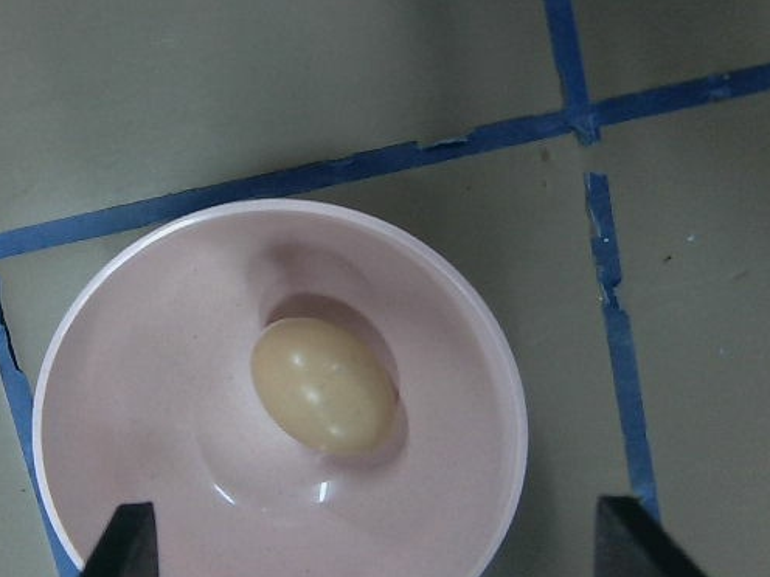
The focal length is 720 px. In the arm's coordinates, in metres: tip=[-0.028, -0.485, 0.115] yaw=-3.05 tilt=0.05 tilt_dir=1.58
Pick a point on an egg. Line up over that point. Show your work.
Egg: at (326, 390)
Going straight down, the gripper lands at: (352, 390)
Offset right in the picture ≈ -0.009 m
Offset up in the picture ≈ 0.000 m
Picture right, in the arm's axes = (cos(yaw), sin(yaw)) = (cos(-3.05), sin(-3.05)) = (-0.996, -0.091)
Picture up, in the arm's axes = (-sin(yaw), cos(yaw)) = (0.091, -0.996)
Move = offset right × picture right + offset up × picture up = -0.009 × (-0.996, -0.091) + 0.000 × (0.091, -0.996) = (0.009, 0.001) m
New position = tip + move = (-0.028, -0.485) + (0.009, 0.001) = (-0.019, -0.484) m
Distance to move = √(0.009² + 0.001²) = 0.009 m
Lined up already (within 0.02 m)? 0.009 < 0.02, so yes
